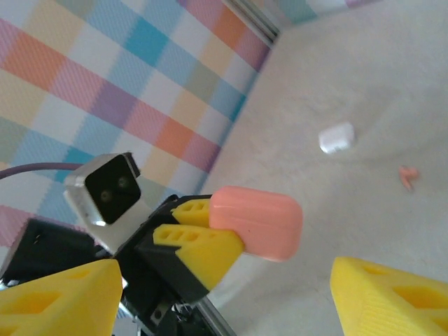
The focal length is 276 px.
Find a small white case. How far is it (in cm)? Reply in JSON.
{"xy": [336, 136], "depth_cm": 46.7}
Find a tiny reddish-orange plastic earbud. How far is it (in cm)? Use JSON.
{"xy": [407, 175], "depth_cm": 36.8}
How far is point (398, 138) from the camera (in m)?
0.406
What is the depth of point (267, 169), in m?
0.596
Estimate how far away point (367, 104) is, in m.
0.469
